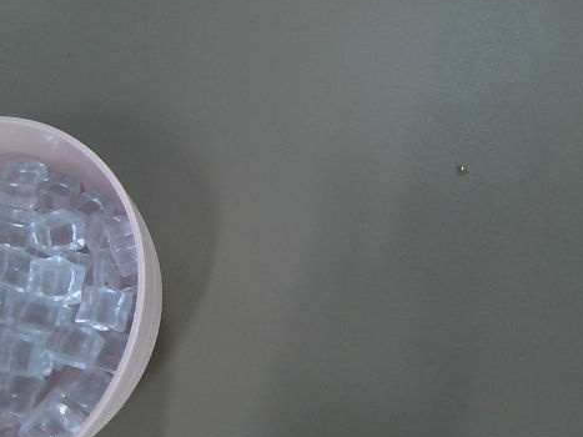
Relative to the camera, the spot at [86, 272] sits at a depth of 0.334 m.
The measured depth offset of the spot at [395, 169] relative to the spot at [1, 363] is 0.054 m.
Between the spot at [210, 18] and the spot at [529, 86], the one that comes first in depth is the spot at [529, 86].
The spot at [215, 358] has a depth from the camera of 0.366 m.
